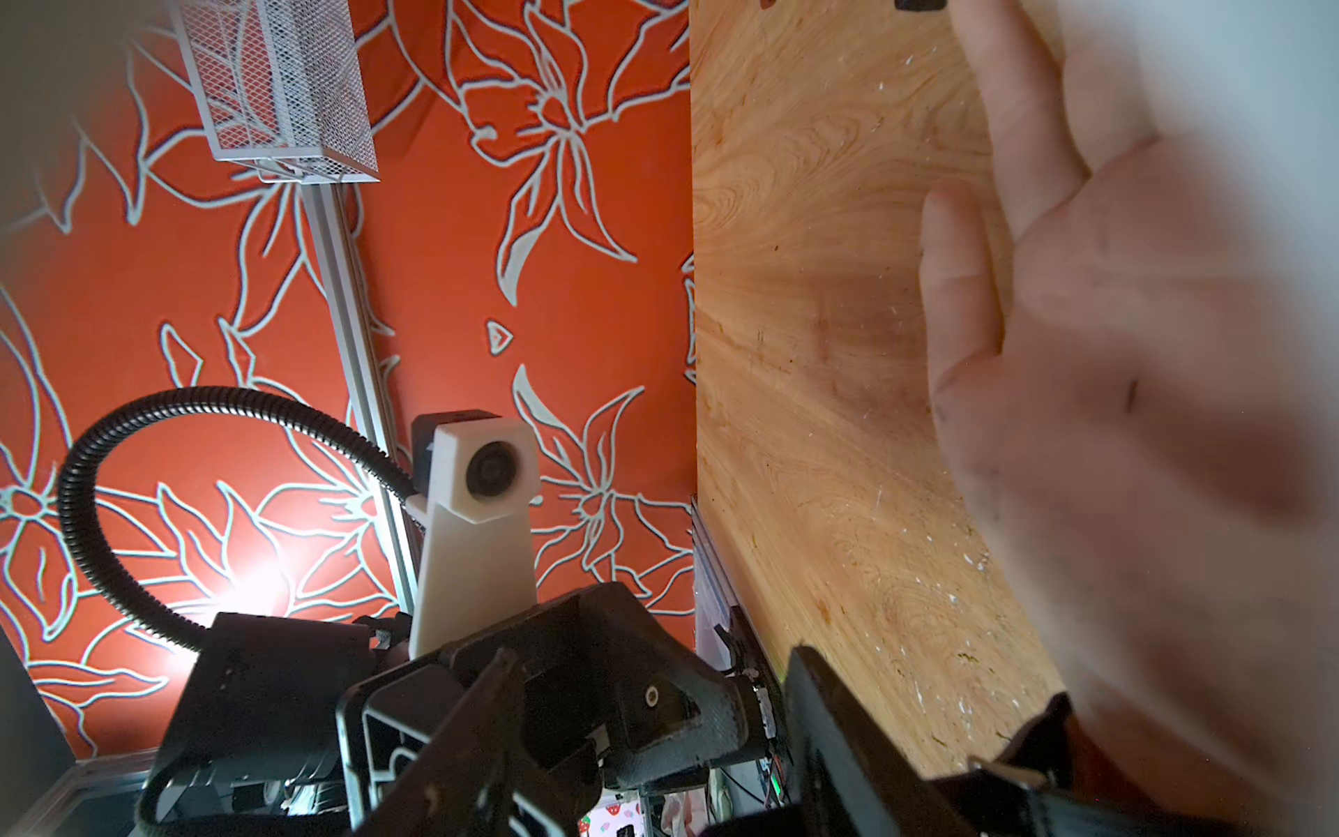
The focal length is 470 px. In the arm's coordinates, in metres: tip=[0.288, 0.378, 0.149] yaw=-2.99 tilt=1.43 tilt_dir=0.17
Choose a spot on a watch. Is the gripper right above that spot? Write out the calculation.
Watch: at (1050, 790)
Spot straight below the gripper: (1214, 600)
Offset right in the picture ≈ 0.027 m (measured in the arm's xy plane; from this camera angle, the point appears left of the landing spot)
Offset up in the picture ≈ -0.001 m
Picture right, in the arm's axes = (cos(yaw), sin(yaw)) = (cos(-2.99), sin(-2.99)) = (-0.989, -0.151)
Picture up, in the arm's axes = (-sin(yaw), cos(yaw)) = (0.151, -0.989)
Move = offset right · picture right + offset up · picture up = 0.027 · (-0.989, -0.151) + (-0.001) · (0.151, -0.989) = (-0.027, -0.003) m
New position = tip + move = (0.288, 0.378) + (-0.027, -0.003) = (0.261, 0.375) m
Distance to move = √((-0.027)² + (-0.003)²) = 0.027 m
Lined up (within 0.02 m)? 0.027 ≥ 0.02, so no
